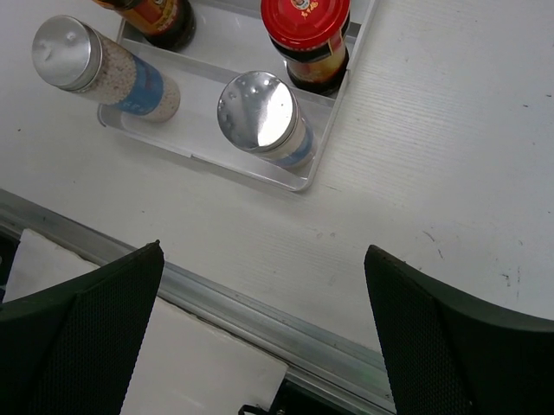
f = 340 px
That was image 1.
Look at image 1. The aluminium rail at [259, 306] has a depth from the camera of 41 cm.
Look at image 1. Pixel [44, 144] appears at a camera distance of 47 cm.
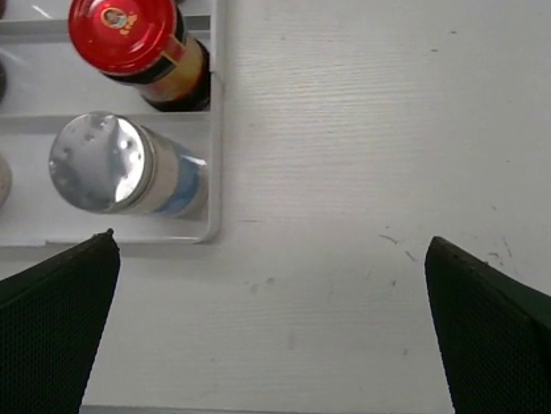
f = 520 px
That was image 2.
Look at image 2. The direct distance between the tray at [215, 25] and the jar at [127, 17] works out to 11 cm.
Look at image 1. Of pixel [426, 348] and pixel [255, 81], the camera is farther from pixel [255, 81].
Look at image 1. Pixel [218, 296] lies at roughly 42 cm from the camera.
